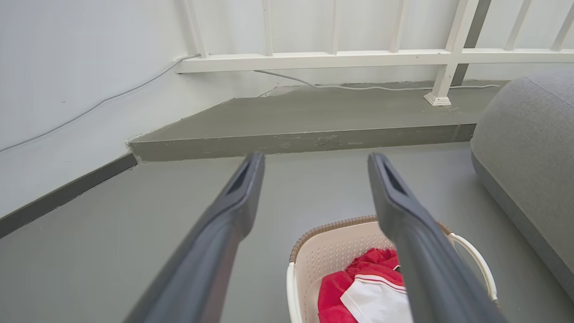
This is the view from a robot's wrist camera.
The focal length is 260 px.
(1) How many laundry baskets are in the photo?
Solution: There is one laundry basket.
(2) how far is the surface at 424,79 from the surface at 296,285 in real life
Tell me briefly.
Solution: Estimated: 101.5 cm.
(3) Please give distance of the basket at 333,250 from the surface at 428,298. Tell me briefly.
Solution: approx 46.0 cm
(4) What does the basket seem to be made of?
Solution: It seems to be made of plastic.
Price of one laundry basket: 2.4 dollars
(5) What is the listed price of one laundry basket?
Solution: 2.4 dollars
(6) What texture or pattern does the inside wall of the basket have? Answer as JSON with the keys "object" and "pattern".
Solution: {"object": "basket", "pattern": "small dots"}
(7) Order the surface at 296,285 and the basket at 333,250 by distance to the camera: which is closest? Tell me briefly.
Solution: The surface at 296,285, it seems.
